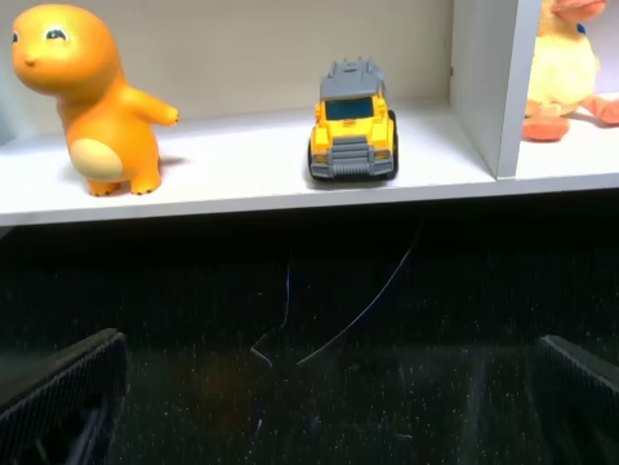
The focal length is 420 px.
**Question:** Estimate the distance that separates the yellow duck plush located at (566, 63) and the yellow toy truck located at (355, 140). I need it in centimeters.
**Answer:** About 18.8 cm apart.

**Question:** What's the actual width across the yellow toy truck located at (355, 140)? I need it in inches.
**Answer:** The yellow toy truck located at (355, 140): about 2.1 in.

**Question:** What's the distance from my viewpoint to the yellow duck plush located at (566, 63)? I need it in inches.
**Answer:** I'd estimate 12.6 in.

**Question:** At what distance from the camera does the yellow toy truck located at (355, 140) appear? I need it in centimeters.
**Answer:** The yellow toy truck located at (355, 140) sits about 27.4 cm away.

